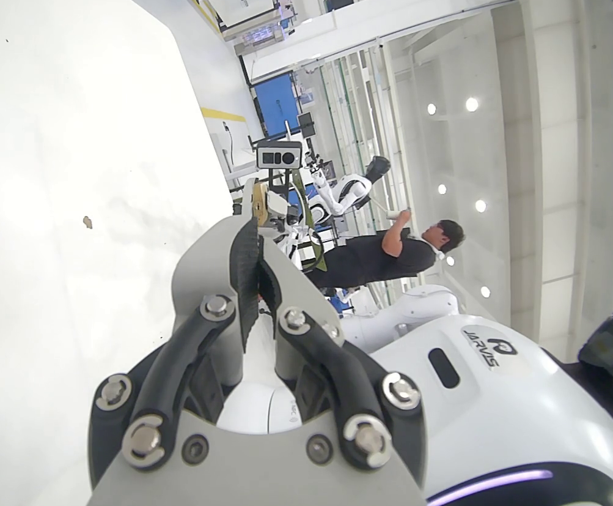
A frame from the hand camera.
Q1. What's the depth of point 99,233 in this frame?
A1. Approximately 29.4 centimeters

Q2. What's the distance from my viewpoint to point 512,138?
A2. Approximately 385.9 centimeters

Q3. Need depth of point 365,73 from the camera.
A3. Approximately 539.3 centimeters

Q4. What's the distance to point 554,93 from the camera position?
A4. Approximately 311.7 centimeters

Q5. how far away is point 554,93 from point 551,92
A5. Approximately 3.3 centimeters

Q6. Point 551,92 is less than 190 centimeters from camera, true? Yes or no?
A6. No

